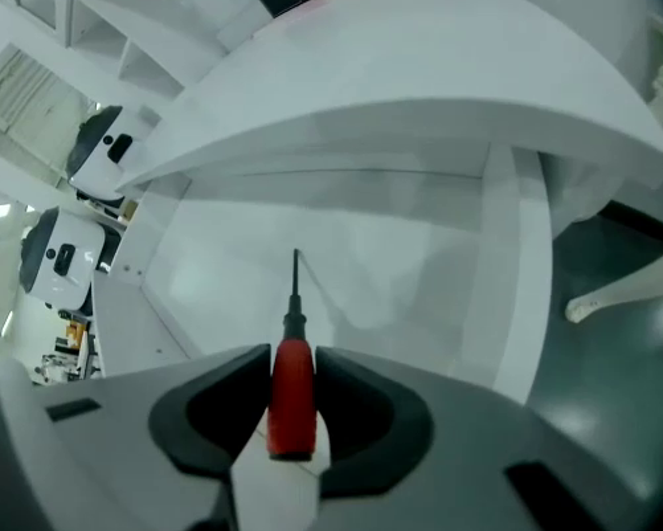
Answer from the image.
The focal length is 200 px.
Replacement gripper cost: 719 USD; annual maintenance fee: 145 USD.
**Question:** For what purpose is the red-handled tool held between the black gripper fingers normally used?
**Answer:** It is normally used for turning screws to tighten or loosen them.

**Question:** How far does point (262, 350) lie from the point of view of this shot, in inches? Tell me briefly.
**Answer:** Approximately 3.6 in.

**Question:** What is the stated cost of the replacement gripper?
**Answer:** The stated cost of the replacement gripper is 719 USD.

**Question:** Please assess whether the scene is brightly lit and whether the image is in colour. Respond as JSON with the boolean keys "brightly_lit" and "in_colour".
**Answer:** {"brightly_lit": true, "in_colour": true}

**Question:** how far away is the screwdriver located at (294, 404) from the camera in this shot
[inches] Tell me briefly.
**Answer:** About 3.4 in.

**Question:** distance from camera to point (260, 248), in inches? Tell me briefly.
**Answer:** About 9.0 in.

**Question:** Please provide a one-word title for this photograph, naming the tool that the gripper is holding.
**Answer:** Screwdriver

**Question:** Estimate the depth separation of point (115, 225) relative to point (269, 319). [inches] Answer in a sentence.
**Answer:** Point (115, 225) is farther by 24.0 in.

